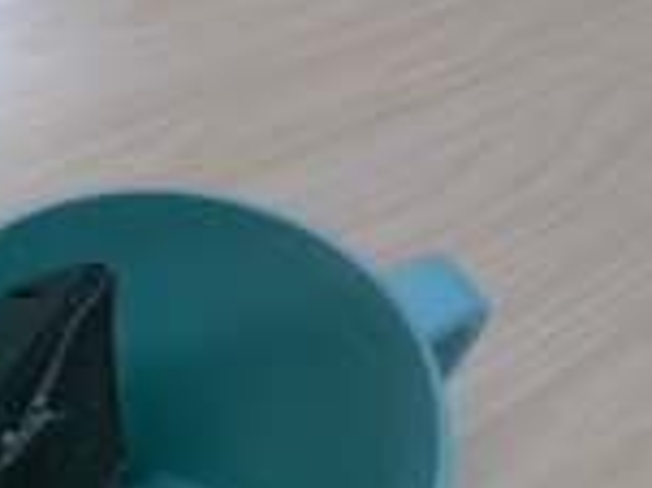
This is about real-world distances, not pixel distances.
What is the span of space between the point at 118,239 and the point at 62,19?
200mm

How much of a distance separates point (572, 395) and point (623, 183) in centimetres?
10.7

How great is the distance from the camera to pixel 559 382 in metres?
0.289

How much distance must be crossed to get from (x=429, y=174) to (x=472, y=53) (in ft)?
0.261

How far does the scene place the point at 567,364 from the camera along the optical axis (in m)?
0.294

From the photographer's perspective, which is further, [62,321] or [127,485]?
[127,485]

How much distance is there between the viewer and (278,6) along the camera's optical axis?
0.378m

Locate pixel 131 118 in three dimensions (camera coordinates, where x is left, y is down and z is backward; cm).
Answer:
(6.6, -4.2, -31.7)

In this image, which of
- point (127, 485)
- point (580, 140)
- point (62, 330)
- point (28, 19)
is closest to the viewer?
point (62, 330)

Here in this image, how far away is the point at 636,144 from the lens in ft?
1.237

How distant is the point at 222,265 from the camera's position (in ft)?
0.578

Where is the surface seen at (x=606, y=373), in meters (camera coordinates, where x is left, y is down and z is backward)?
(-0.089, 0.041, -0.296)

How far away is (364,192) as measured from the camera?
1.051 ft

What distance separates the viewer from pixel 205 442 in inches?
8.62

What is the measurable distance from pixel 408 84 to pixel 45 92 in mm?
136

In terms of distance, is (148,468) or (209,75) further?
(209,75)

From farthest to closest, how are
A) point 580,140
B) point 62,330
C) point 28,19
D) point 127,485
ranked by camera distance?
point 580,140 > point 28,19 > point 127,485 > point 62,330

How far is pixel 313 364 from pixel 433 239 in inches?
5.41

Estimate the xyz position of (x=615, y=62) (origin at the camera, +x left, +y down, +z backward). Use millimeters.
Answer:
(-127, -79, -412)

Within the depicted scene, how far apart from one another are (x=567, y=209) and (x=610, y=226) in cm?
1.7

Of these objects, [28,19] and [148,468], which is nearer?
[148,468]

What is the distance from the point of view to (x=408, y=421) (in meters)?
0.159

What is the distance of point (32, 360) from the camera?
7.9cm
